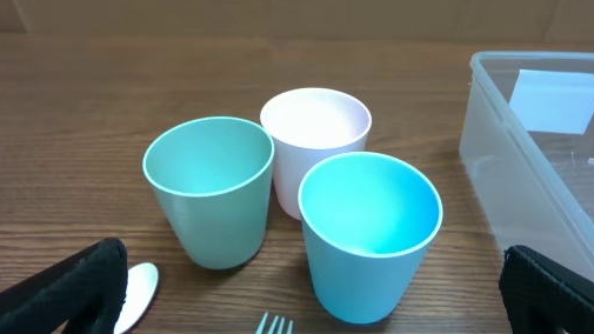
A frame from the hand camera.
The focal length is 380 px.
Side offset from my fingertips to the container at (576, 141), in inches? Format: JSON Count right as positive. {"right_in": 9.9}
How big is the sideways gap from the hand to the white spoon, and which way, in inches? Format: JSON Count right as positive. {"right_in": -4.5}
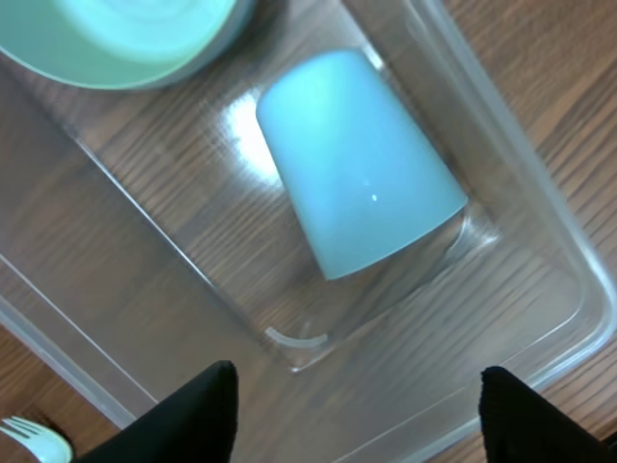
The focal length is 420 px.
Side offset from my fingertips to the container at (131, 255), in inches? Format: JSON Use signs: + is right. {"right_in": -5.5}
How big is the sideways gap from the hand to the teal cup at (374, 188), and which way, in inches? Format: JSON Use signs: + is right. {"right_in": 0.2}
